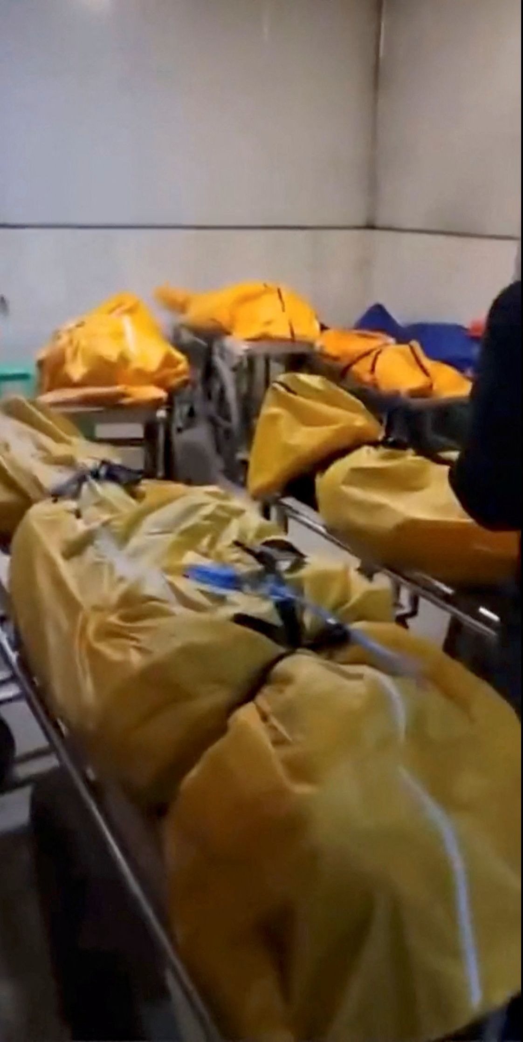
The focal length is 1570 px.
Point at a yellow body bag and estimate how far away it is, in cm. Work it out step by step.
Location: (410, 517)
Endpoints: (325, 473), (512, 573)
Size in the image = √((512 − 325)² + (573 − 473)²) = 212 px
Real size ≈ 60.4 cm
Distance = focal length × real size ÷ size in the image = 1570 × 60.4 ÷ 212 = 447.3 cm
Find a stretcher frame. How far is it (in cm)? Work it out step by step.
Location: (397, 578)
Endpoints: (265, 504), (497, 635)
Size in the image = √((497 − 265)² + (635 − 504)²) = 266 px
Real size ≈ 74.6 cm
Distance = focal length × real size ÷ size in the image = 1570 × 74.6 ÷ 266 = 440.3 cm
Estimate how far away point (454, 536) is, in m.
4.296
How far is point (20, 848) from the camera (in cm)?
469.3
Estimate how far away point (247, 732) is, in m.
3.159
